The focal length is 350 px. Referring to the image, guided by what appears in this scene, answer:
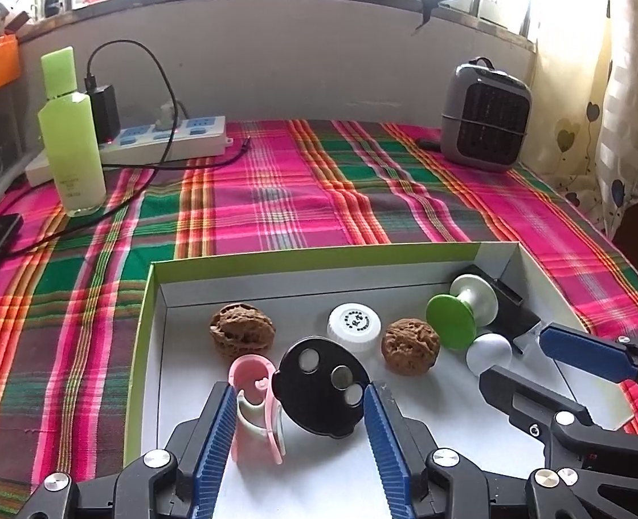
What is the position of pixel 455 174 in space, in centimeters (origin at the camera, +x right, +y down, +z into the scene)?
(16.2, -10.4, 38.9)

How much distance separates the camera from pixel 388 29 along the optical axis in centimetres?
48.9

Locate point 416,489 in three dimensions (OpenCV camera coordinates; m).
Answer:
(0.023, 0.051, 0.065)

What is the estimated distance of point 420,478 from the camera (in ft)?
0.218

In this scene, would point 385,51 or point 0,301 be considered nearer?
point 0,301

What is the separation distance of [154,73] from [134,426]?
52.8cm

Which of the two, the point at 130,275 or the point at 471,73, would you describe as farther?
the point at 471,73

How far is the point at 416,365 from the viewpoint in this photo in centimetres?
16.0

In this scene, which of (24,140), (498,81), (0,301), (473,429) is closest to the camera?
(473,429)

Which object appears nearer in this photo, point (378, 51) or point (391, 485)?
point (391, 485)

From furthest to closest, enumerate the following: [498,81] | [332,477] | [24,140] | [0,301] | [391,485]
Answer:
[24,140] → [498,81] → [0,301] → [332,477] → [391,485]

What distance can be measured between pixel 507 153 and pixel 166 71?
0.504m

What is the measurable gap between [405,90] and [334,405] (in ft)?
1.893

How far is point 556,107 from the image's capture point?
542 mm

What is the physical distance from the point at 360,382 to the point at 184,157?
312mm

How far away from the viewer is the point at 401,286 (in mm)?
221

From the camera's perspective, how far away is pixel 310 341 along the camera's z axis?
151 millimetres

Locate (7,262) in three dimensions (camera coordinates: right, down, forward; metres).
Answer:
(-0.259, -0.007, 0.209)

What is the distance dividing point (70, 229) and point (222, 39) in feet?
1.245

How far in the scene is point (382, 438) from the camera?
88 mm

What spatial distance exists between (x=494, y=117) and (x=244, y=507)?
44.9 cm

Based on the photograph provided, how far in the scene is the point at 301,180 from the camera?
1.087ft

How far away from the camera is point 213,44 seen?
45.1 cm
